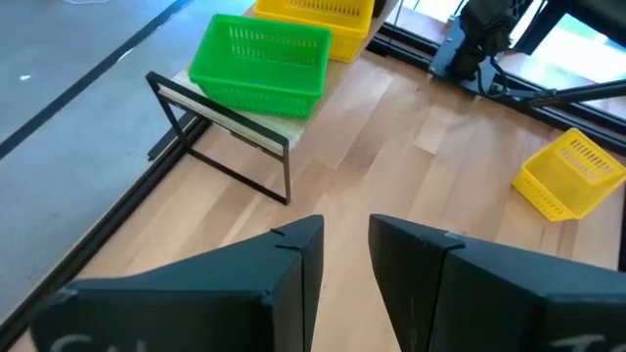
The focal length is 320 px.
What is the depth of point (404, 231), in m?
0.083
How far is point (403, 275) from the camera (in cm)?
7.9
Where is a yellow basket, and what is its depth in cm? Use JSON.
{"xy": [570, 175], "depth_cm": 58.9}
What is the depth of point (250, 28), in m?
0.403
